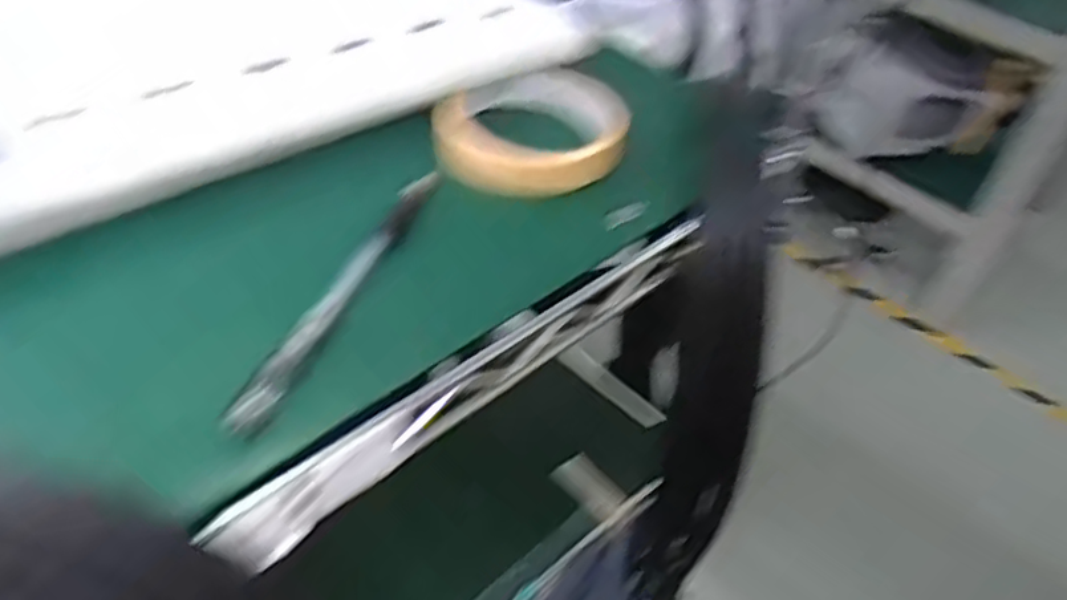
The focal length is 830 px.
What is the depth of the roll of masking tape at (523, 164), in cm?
44.3
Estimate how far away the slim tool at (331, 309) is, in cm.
34.4
